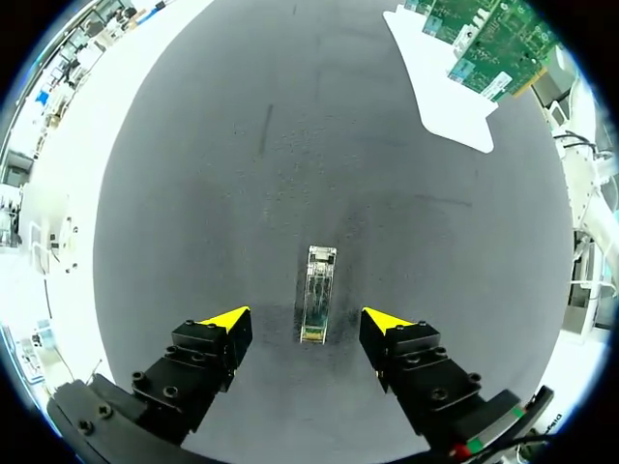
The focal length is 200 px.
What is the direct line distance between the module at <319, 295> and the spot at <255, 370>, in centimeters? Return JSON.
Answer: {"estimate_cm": 6.8}
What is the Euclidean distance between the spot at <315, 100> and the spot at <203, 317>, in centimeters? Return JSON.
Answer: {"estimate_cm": 16.7}
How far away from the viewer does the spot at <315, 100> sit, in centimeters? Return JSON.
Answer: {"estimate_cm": 12.2}
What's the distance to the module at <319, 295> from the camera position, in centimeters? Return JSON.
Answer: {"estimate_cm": 11.1}
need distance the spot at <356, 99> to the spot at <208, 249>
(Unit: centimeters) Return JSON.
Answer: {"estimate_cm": 14.5}
